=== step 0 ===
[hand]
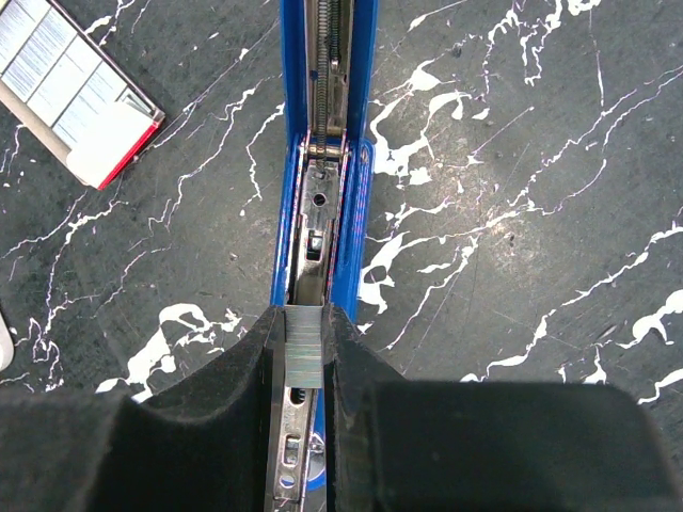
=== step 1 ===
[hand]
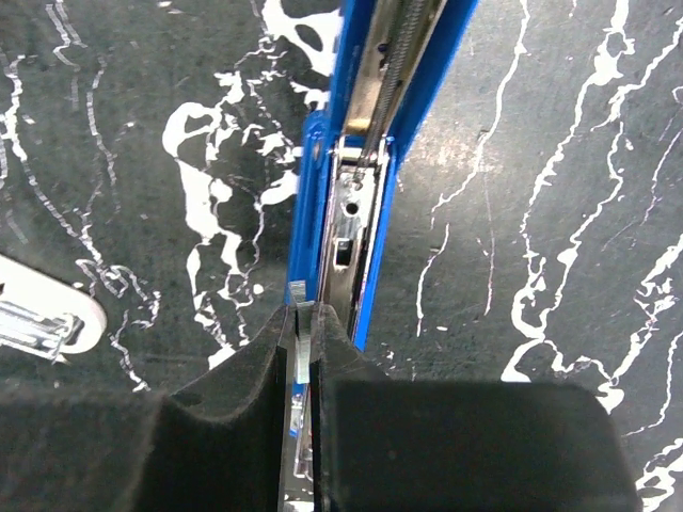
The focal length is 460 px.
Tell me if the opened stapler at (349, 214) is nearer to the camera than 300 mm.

Yes.

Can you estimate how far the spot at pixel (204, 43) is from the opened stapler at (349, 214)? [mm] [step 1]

The distance is about 68 mm.

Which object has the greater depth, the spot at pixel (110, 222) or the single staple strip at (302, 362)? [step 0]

The farther one is the spot at pixel (110, 222).

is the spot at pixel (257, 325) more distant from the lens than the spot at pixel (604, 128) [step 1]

Yes.

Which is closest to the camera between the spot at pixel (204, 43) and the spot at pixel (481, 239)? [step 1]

The nearer one is the spot at pixel (204, 43).

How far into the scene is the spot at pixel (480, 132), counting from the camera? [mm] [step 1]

Somewhere near 157 mm.

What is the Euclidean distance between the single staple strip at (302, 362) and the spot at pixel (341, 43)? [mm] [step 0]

My estimate is 100 mm.

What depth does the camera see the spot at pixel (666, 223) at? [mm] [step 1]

About 178 mm.

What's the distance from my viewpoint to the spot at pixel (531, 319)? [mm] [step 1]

Close to 200 mm.

